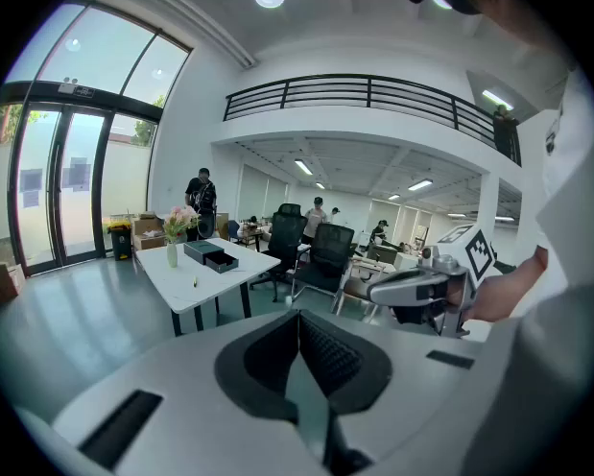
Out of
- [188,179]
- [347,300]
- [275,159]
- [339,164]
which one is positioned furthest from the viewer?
[275,159]

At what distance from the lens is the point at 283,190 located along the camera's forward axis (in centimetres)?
526.3

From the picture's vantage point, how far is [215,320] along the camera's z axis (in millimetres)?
1159

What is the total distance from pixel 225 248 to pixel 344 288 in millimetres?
1159

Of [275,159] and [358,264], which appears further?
[275,159]

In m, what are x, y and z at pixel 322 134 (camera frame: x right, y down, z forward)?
(0.417, -1.684, 2.054)

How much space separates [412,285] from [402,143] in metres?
2.520

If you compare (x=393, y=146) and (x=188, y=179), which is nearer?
(x=393, y=146)

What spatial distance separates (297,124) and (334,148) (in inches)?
49.82

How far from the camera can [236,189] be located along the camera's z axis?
3908 mm

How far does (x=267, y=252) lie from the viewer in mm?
1967

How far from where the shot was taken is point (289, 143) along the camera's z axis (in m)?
3.083

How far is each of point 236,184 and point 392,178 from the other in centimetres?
466.9

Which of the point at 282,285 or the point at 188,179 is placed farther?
the point at 188,179

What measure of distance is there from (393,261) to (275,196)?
4.526 metres

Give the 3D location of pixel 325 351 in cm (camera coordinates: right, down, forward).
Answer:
(1.5, 6.0, 6.4)

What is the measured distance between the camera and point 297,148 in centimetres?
329.0

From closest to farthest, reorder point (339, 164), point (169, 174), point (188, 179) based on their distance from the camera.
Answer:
point (169, 174), point (188, 179), point (339, 164)

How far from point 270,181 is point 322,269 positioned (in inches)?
178.60

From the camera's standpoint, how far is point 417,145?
4.979 feet

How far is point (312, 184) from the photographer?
17.099ft

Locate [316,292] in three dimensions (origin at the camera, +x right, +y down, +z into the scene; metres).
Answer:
(0.274, 0.778, 1.988)

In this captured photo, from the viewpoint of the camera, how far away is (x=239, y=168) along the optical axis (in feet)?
12.379
